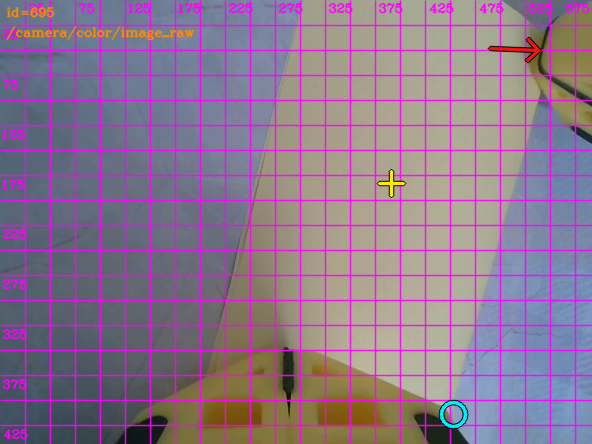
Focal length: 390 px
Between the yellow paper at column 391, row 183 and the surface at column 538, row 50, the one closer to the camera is the yellow paper at column 391, row 183.
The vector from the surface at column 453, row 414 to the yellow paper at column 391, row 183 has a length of 115 millimeters.
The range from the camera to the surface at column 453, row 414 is 164 millimeters.
